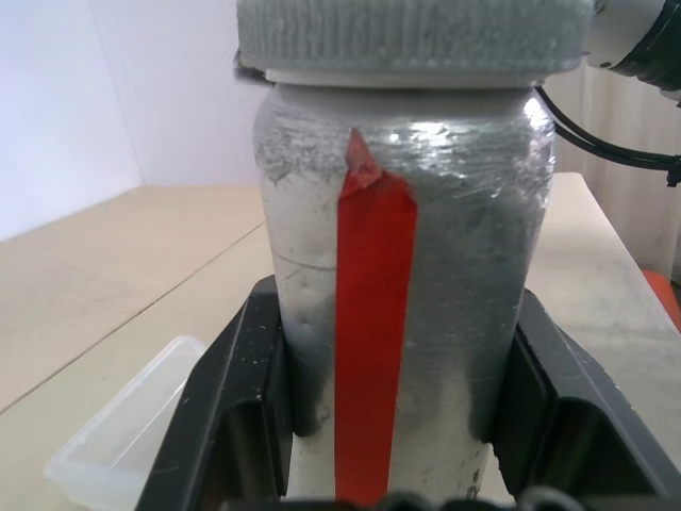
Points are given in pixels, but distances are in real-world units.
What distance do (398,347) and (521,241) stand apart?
24 mm

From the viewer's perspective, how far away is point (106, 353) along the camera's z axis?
0.32m

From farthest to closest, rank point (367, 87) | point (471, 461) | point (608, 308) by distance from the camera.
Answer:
point (608, 308), point (471, 461), point (367, 87)

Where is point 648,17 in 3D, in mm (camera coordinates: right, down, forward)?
(161, -125, 216)

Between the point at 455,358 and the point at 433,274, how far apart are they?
15mm

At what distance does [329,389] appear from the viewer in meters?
0.07

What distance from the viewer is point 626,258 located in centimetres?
37.9

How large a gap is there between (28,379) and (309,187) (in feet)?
1.12

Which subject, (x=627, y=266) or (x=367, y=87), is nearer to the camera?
(x=367, y=87)

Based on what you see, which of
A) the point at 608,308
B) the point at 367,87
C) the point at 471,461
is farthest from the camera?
the point at 608,308

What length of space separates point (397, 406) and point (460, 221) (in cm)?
3.1

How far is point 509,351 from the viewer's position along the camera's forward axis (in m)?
0.07

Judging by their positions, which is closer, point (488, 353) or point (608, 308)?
point (488, 353)

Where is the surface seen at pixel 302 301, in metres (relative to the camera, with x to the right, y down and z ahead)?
(-0.006, 0.007, 0.063)

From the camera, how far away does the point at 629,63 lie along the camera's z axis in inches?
9.27

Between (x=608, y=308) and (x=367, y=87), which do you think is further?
(x=608, y=308)

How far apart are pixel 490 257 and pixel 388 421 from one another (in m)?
0.03

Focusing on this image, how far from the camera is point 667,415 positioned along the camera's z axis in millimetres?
221

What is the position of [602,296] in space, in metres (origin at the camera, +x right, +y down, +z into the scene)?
(0.206, 0.031, 0.327)

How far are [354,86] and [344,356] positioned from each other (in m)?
0.04

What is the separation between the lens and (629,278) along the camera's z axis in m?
0.35

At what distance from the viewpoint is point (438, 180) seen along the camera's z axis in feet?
0.18

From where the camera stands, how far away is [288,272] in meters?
0.06
